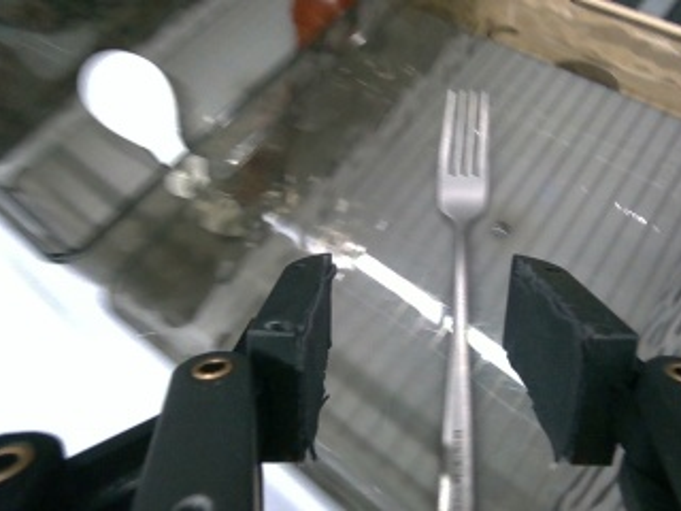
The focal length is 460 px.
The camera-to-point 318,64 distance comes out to 10 inches.
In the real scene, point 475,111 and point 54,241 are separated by 9 inches, point to point.
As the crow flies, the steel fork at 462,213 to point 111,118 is 8 inches.
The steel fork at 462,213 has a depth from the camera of 9 inches.
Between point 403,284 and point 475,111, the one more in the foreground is point 403,284.
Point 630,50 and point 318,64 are 6 inches apart.
